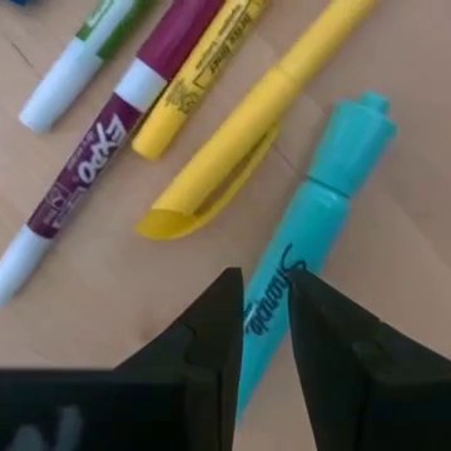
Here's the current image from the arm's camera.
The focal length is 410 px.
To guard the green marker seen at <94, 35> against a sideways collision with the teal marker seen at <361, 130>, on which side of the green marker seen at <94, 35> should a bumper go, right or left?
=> Right.
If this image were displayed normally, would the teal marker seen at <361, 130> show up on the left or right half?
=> Right.
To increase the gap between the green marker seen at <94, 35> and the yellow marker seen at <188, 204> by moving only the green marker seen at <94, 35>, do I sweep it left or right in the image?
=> Left.
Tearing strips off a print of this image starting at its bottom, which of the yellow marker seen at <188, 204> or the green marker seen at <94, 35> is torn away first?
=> The yellow marker.
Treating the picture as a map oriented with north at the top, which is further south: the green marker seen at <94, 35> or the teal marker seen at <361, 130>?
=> The teal marker.
